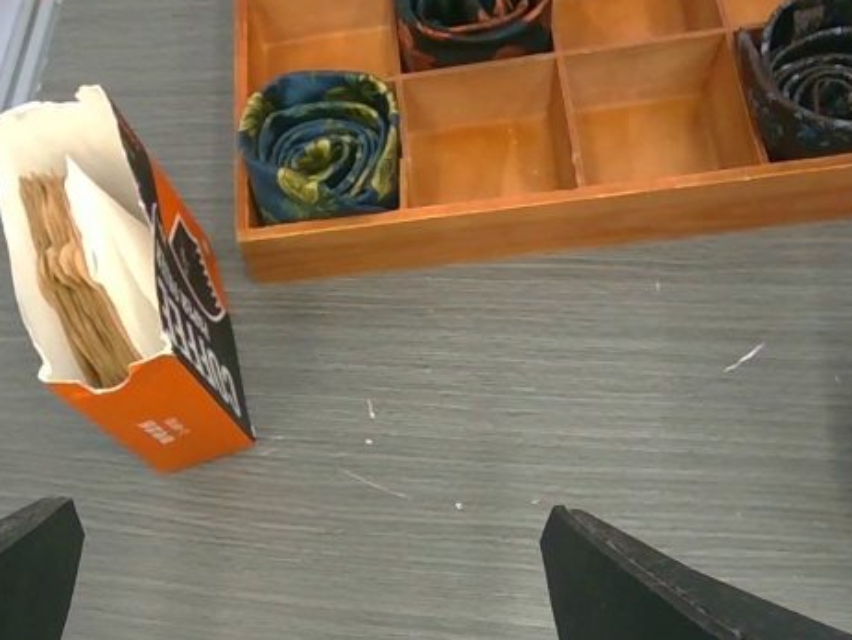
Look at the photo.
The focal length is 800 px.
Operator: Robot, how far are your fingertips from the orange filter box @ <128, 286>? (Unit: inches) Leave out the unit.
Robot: 8.1
